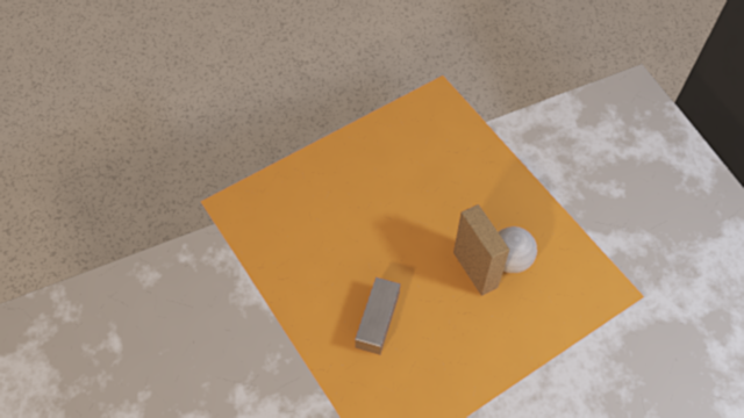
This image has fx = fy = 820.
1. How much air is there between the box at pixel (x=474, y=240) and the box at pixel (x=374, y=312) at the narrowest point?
9 cm
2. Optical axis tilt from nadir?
31°
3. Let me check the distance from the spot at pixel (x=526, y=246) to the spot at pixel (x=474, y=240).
7 cm
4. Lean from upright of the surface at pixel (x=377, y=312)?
90°
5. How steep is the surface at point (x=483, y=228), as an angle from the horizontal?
0°
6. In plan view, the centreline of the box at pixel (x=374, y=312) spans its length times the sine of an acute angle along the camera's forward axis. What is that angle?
73°
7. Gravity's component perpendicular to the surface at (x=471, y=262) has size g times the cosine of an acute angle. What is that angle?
90°
